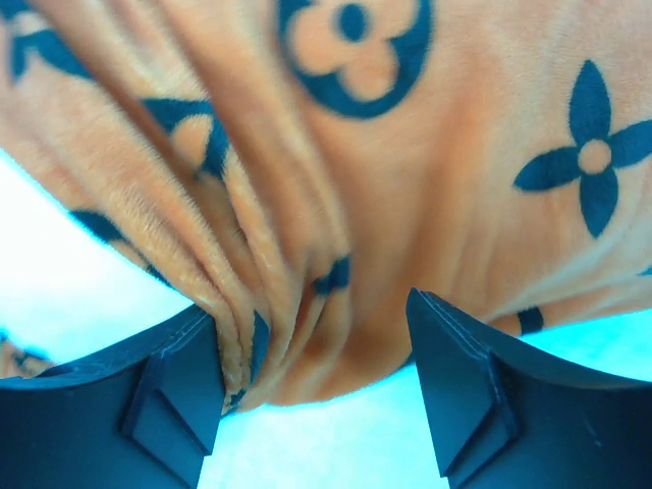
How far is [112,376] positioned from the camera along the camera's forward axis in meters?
0.07

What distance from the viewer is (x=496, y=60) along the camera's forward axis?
0.14 metres

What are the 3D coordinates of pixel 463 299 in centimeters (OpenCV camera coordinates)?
(6.0, 2.4, 17.2)

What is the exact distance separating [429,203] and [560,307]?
83mm

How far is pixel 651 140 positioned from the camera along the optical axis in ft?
0.50

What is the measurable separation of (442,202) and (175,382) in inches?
4.54

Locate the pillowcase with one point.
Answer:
[408, 153]

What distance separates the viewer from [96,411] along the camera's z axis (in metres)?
0.06

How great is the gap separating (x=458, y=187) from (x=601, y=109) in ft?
0.20

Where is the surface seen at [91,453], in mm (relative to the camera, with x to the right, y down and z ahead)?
(-36, 33, 61)

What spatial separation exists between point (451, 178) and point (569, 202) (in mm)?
51

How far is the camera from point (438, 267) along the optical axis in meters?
0.17

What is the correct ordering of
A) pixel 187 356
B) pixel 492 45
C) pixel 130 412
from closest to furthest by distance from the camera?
pixel 130 412
pixel 187 356
pixel 492 45

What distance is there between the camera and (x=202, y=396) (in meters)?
0.11

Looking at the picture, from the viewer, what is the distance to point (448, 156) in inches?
6.06

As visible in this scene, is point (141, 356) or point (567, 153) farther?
point (567, 153)

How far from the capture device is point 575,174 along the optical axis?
0.16 meters

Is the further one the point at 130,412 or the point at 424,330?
the point at 424,330
